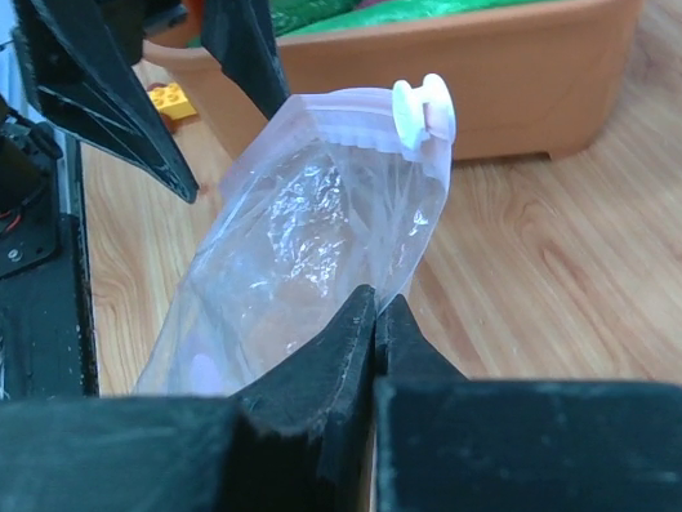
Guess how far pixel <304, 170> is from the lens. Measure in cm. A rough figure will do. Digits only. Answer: 20
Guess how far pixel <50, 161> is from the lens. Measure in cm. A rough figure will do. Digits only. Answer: 60
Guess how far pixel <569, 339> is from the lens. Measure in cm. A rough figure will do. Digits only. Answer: 37
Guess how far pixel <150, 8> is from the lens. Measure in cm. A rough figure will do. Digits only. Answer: 28
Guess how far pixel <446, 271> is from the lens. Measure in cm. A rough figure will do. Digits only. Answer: 43
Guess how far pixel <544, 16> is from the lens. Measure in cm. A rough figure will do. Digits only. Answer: 31
